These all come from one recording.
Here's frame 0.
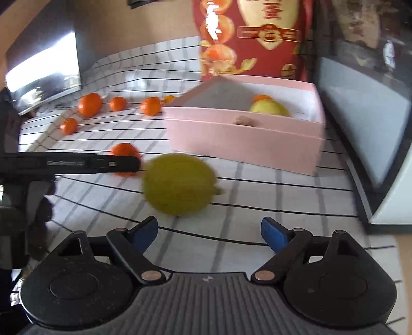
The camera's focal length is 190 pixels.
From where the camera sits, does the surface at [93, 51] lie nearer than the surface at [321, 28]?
no
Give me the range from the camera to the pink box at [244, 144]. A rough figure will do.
216 mm
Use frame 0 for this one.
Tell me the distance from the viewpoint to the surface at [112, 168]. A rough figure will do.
183 mm
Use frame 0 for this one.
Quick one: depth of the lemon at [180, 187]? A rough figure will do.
156 mm
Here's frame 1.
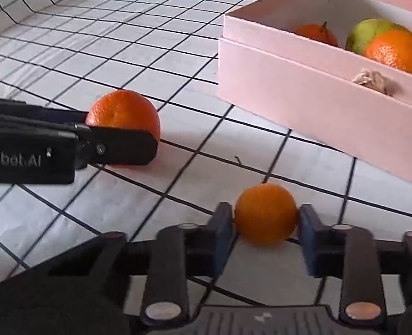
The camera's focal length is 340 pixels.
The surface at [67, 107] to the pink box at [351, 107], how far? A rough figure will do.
209 mm
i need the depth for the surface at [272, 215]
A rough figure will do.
133 mm
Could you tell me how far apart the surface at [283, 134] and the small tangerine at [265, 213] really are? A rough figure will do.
99 mm
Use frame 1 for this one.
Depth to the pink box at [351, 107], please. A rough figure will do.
179 mm
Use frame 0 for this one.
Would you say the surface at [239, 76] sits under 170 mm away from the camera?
no
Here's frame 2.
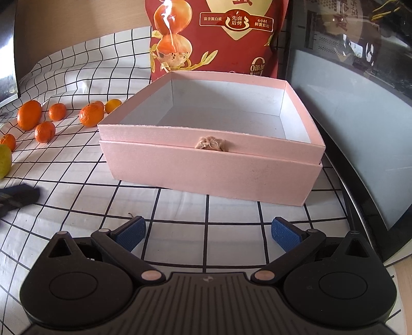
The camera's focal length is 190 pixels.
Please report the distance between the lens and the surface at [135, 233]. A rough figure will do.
110 mm
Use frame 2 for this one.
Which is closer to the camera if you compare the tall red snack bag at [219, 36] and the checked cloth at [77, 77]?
the tall red snack bag
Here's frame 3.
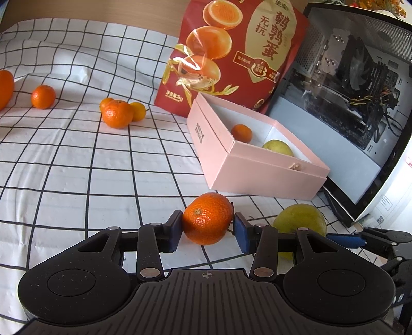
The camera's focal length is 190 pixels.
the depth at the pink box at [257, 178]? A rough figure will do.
233 mm
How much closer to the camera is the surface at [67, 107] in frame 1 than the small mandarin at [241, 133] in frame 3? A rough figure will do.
107 mm
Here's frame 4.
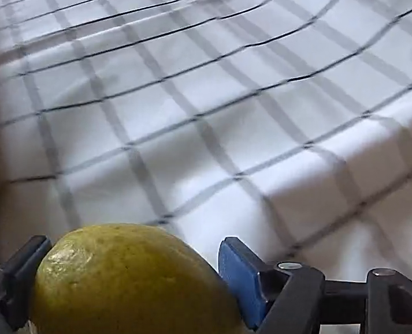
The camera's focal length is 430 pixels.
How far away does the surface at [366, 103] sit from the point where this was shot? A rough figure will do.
211 mm
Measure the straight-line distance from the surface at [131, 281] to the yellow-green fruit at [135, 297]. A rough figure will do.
4 mm
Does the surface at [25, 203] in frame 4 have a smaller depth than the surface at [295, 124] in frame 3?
yes
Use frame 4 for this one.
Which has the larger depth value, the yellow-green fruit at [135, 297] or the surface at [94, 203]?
the surface at [94, 203]
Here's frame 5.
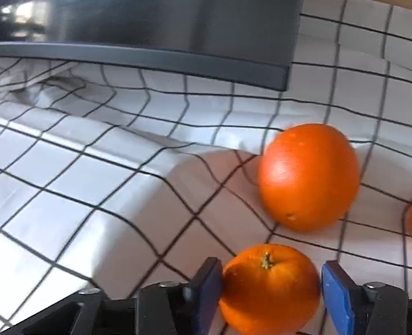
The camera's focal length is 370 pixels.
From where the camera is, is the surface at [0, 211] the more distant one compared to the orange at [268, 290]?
yes
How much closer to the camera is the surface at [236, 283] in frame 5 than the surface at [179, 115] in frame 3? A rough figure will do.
254 mm
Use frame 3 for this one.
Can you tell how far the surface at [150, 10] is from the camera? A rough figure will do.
296 mm
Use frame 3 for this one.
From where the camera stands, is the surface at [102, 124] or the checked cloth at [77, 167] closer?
the checked cloth at [77, 167]
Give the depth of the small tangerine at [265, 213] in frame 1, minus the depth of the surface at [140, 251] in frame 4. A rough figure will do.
31 mm
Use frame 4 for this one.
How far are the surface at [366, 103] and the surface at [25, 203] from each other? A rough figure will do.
176 mm
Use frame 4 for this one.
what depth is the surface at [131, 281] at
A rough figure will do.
97 mm
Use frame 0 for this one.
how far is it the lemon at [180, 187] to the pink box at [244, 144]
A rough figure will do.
100 mm
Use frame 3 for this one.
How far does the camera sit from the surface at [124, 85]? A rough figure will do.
333 mm
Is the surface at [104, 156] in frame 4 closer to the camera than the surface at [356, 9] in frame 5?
yes
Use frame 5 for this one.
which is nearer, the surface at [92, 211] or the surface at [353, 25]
the surface at [92, 211]
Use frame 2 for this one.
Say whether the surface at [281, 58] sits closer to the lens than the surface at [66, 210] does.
no
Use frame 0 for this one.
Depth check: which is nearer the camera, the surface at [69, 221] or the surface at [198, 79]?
the surface at [69, 221]
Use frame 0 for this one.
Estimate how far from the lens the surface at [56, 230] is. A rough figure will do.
171 mm
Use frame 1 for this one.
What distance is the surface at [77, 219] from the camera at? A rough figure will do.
178 mm
